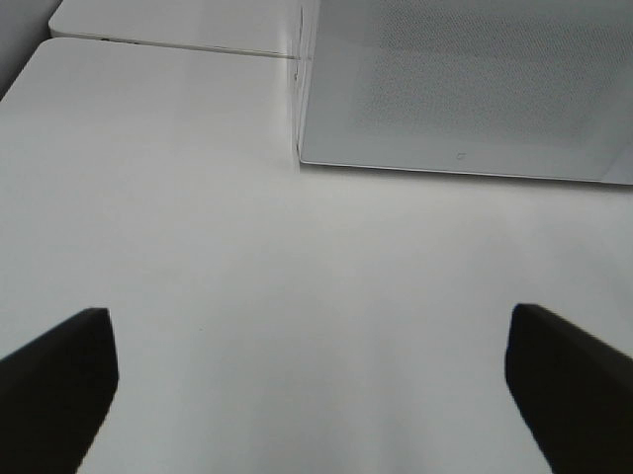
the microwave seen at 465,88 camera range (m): 0.454
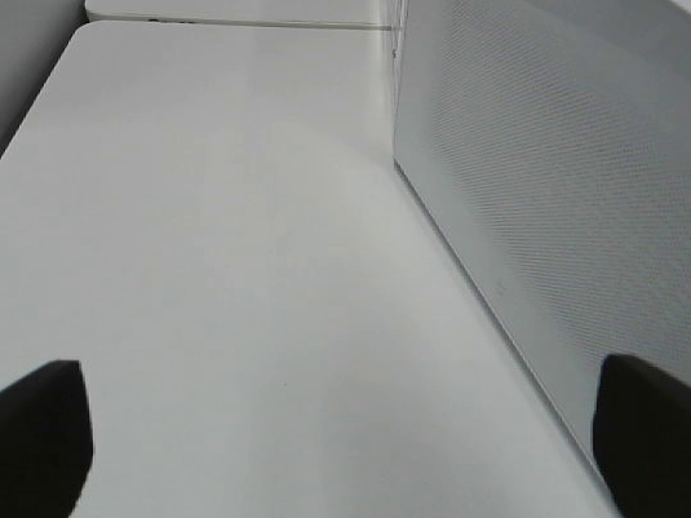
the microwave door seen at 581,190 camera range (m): 0.282
